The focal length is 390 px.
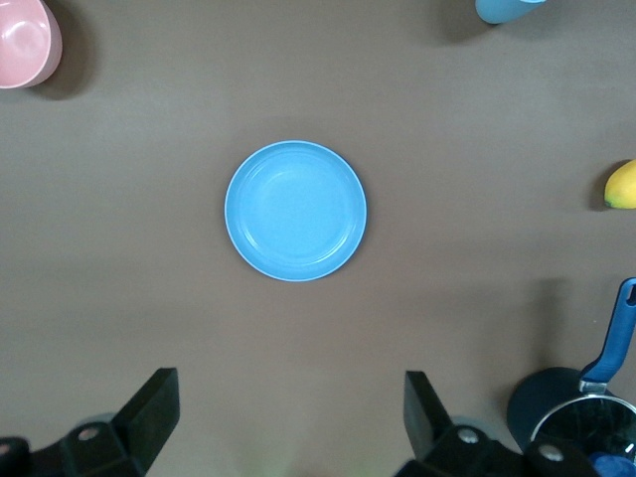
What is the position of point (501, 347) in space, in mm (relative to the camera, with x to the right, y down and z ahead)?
(285, 169, 602)

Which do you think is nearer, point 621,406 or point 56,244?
point 621,406

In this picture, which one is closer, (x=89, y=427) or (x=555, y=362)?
(x=89, y=427)

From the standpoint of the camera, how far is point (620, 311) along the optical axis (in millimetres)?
481

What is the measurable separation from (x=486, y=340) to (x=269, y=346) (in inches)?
13.44

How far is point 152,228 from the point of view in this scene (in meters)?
0.576

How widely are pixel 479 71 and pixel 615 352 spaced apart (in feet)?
1.360

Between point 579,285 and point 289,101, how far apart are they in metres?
0.512

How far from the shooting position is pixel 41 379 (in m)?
0.632

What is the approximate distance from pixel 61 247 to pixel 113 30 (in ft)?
1.074

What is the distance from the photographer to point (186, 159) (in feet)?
1.820

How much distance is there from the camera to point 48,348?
0.620m

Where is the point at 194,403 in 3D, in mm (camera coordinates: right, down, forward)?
(-210, 272, 635)

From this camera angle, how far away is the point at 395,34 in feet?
1.691

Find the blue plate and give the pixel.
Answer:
[295,211]

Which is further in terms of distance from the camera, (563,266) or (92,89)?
(563,266)

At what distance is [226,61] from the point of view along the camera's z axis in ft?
1.728

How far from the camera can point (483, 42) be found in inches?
20.26
